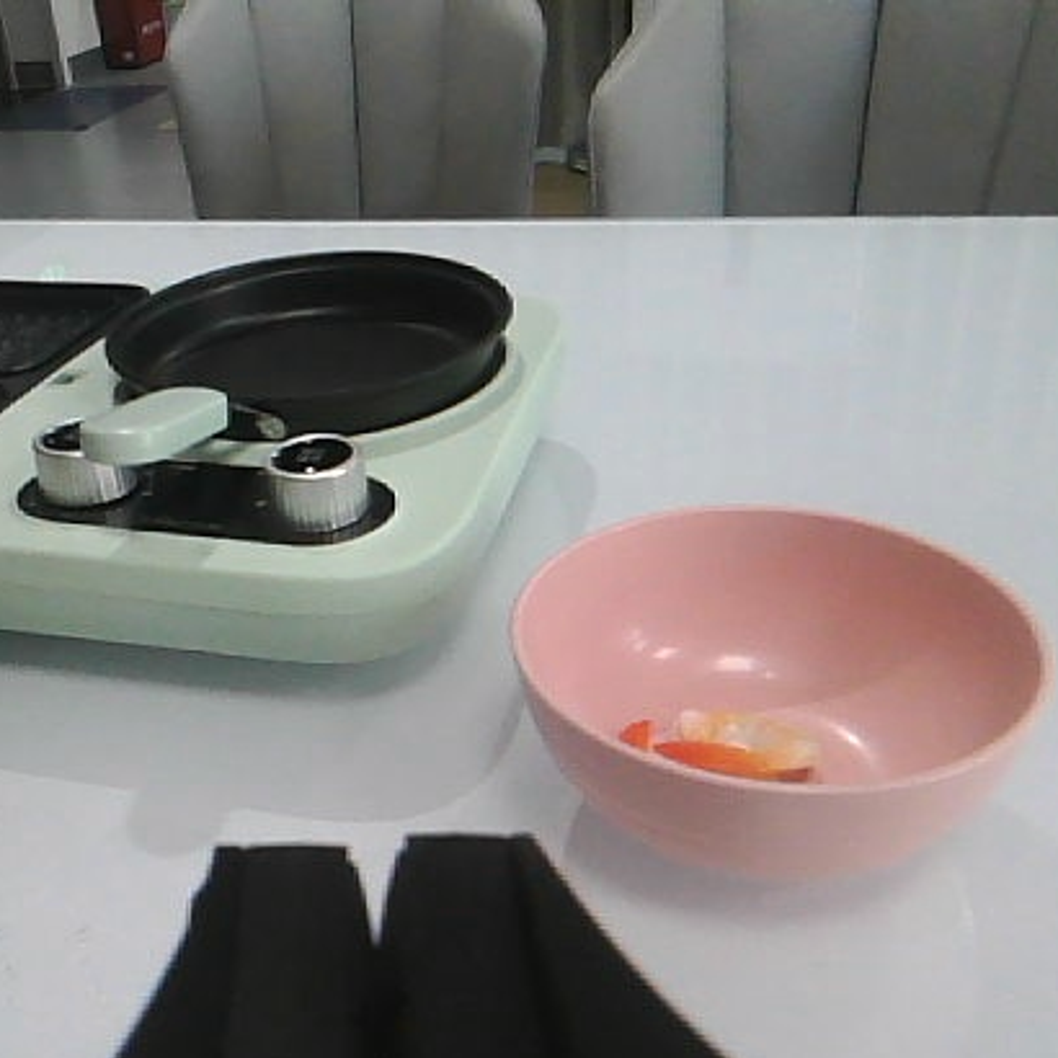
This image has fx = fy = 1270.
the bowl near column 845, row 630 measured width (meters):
0.12
